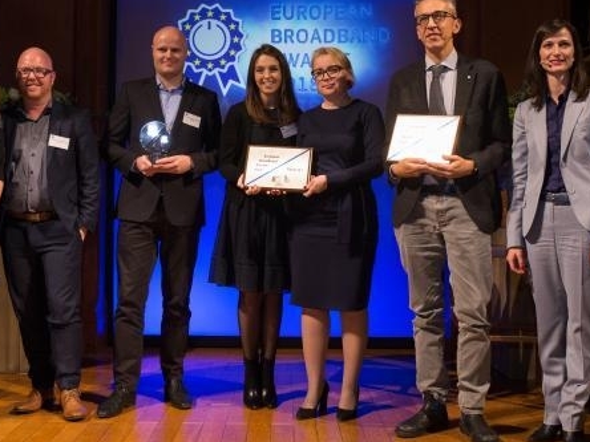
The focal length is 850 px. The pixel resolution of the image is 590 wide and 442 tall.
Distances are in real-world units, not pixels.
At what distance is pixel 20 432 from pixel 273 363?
1.13 metres

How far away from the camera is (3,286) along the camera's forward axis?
468 cm

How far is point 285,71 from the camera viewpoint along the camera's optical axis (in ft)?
12.4

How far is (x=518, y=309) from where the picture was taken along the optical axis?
4.70 m

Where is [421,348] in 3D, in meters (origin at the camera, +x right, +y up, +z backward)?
(0.50, -0.51, -3.40)

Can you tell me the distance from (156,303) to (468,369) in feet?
9.10

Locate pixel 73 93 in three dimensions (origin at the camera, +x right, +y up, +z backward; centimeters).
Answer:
(-138, 79, -522)

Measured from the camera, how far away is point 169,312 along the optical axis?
3883mm

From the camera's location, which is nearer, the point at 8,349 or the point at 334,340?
the point at 8,349

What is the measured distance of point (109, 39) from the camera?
5467mm

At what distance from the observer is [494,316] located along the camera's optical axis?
483cm

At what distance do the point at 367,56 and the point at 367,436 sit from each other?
9.78ft

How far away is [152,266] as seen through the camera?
12.6 feet

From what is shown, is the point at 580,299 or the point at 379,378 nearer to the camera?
the point at 580,299

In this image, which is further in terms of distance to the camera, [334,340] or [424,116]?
[334,340]

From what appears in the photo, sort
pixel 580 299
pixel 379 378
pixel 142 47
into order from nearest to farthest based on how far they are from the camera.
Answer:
pixel 580 299
pixel 379 378
pixel 142 47

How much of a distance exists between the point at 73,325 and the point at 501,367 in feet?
8.35

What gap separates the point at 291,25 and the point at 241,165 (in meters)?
2.11

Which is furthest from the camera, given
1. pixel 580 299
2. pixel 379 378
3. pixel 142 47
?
pixel 142 47

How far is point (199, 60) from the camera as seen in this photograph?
5588 millimetres

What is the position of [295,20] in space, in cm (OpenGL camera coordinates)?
(0, 134, -563)

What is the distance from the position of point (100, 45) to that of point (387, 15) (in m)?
1.89

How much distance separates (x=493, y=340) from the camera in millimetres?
4362
